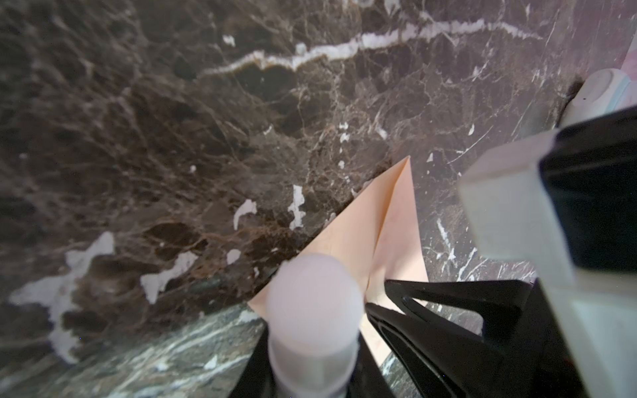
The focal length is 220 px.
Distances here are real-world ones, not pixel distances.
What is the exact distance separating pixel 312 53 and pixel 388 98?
0.05m

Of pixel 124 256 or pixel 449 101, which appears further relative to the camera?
pixel 449 101

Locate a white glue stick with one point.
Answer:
(314, 310)

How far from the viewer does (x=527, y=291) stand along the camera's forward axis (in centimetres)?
10.9

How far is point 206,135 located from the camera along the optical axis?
7.5 centimetres

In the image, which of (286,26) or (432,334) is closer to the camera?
(286,26)

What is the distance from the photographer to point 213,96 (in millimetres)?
73

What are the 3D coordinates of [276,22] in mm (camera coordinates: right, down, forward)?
(-11, -57, 77)

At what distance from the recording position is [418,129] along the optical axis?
5.34 inches

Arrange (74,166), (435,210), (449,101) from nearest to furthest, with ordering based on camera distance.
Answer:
(74,166) → (449,101) → (435,210)

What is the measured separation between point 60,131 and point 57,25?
23 millimetres

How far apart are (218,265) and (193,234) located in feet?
0.06

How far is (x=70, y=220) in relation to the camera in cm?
6.3

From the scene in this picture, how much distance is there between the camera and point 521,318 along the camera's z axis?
0.10 metres

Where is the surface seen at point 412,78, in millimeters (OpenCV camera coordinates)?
(56, -61, 121)

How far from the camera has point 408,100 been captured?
0.12 meters

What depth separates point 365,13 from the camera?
9.4cm
